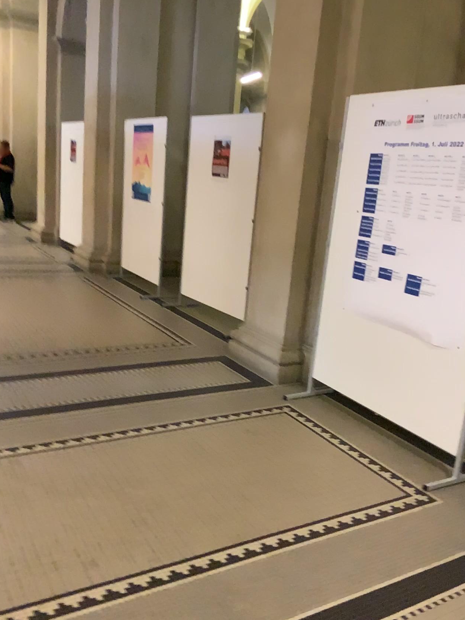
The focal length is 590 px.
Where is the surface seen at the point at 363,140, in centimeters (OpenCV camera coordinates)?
(76, -98, 343)

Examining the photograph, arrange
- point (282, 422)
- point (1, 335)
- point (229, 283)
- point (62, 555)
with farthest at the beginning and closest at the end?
1. point (229, 283)
2. point (1, 335)
3. point (282, 422)
4. point (62, 555)

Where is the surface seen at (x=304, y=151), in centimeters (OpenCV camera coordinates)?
(49, -107, 401)

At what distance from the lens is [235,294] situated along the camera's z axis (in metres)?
4.82

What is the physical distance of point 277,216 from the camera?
4184 mm

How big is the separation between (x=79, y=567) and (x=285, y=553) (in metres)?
0.78

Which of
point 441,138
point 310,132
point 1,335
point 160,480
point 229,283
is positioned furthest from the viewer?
point 229,283

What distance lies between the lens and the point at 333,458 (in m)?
3.12

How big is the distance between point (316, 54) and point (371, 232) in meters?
1.35

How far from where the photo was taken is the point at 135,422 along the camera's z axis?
331 centimetres

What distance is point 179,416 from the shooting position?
3.44m

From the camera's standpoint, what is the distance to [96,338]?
15.4ft

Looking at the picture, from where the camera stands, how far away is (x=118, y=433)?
3.15 metres

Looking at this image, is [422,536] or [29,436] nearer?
[422,536]

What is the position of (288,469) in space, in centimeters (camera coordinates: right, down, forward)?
(28, 80, 296)

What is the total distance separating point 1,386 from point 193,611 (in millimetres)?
2158

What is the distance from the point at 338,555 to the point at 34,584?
1.13 metres

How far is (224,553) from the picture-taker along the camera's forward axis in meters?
2.25

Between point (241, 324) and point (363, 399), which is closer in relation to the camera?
point (363, 399)

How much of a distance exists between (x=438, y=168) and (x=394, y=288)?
0.67 m

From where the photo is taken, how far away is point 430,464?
3.12 metres

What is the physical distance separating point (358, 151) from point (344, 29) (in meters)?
0.92

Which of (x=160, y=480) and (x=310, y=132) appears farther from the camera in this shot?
(x=310, y=132)
